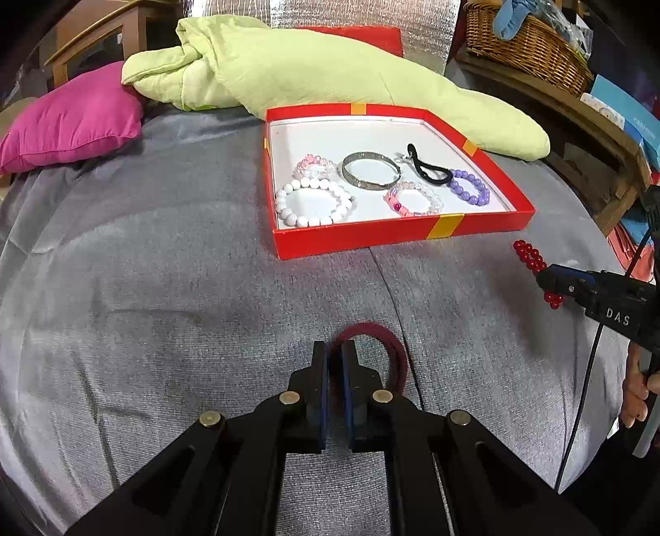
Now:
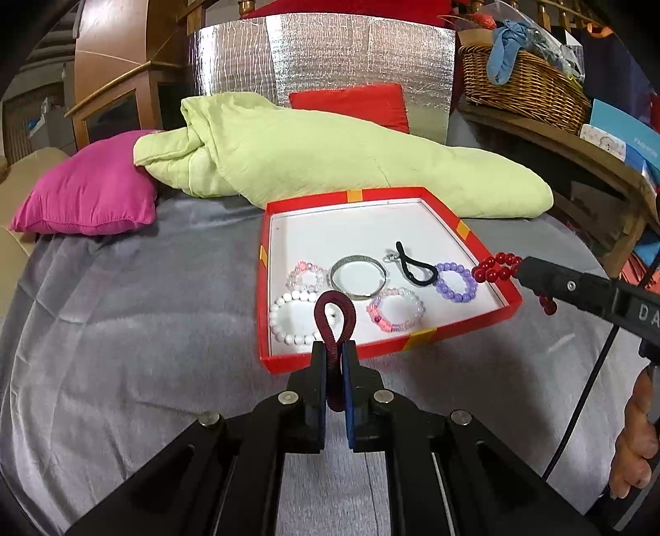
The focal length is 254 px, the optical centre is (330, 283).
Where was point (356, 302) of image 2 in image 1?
[371, 192]
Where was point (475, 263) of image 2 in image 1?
[483, 177]
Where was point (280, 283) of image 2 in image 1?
[286, 175]
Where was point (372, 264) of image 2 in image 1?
[384, 162]
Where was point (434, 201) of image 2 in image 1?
[440, 123]
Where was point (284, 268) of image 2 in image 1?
[288, 164]
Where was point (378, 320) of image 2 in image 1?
[398, 207]
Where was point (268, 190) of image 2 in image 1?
[268, 98]
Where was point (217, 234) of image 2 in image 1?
[208, 143]
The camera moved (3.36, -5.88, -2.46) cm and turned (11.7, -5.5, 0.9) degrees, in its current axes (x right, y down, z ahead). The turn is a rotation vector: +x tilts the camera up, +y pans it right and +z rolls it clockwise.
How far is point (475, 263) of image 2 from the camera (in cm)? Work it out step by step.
Same point in image 1: (483, 177)
Lens distortion: too large to triangulate
Depth ≈ 28.8 cm
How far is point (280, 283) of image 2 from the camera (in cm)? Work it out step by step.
Same point in image 1: (286, 175)
Lens distortion: too large to triangulate
Depth ≈ 28.4 cm
